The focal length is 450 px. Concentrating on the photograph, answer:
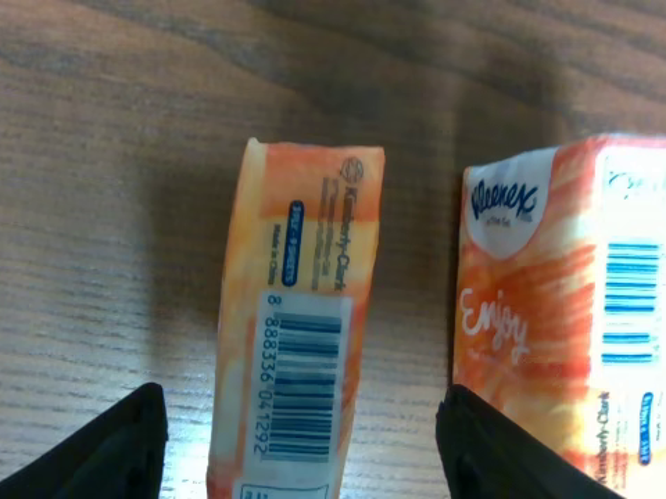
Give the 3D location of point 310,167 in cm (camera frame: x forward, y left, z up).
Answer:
(7.8, 0.4, 1.4)

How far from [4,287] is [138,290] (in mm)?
35

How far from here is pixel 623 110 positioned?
0.147m

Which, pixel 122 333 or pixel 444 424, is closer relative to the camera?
pixel 444 424

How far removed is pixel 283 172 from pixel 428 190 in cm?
6.9

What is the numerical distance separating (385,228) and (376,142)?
0.025 metres

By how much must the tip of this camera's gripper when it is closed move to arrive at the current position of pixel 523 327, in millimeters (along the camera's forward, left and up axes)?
(7, -50, 17)

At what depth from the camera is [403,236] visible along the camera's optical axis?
0.135m

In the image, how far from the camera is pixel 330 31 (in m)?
0.128

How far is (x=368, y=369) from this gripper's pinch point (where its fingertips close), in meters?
0.044

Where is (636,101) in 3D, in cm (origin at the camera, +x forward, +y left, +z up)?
(14.8, -9.5, 4.6)

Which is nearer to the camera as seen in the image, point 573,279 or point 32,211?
point 573,279

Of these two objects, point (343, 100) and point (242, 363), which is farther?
point (343, 100)

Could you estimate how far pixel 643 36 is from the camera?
0.483 ft

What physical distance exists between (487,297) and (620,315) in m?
0.033

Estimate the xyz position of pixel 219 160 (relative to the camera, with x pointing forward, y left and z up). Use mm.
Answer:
(124, 32, 25)

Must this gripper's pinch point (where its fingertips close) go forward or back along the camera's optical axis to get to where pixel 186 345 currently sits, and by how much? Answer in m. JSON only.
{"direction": "forward", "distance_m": 0.030}

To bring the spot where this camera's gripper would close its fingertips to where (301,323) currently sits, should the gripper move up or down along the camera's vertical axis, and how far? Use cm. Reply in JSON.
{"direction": "up", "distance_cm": 2.1}

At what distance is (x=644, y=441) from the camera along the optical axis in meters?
0.091

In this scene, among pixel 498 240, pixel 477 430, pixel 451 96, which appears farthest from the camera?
pixel 451 96

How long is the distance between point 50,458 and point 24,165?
8.6 cm

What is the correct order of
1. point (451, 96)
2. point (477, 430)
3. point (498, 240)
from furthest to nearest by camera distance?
point (451, 96)
point (498, 240)
point (477, 430)

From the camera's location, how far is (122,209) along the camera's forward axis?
12.0cm

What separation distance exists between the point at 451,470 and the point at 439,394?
2.00 inches

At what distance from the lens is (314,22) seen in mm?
127

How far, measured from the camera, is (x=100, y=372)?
120 mm

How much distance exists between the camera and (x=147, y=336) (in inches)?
4.82
